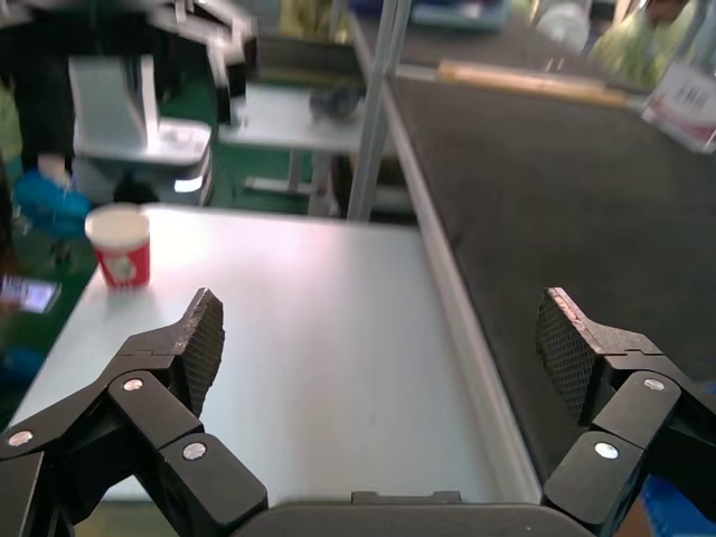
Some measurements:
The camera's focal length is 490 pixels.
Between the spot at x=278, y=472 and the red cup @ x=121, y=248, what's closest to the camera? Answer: The spot at x=278, y=472.
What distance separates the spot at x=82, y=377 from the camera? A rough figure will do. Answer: Roughly 570 millimetres.
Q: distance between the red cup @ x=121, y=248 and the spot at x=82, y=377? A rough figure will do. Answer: Roughly 171 millimetres.
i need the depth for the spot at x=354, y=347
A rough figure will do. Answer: Roughly 662 millimetres.
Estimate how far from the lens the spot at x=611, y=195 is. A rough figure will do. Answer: Roughly 653 millimetres.
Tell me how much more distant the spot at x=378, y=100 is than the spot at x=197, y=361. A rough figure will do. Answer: Roughly 894 millimetres.
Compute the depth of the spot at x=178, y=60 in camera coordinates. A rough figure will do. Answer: Roughly 240 millimetres.
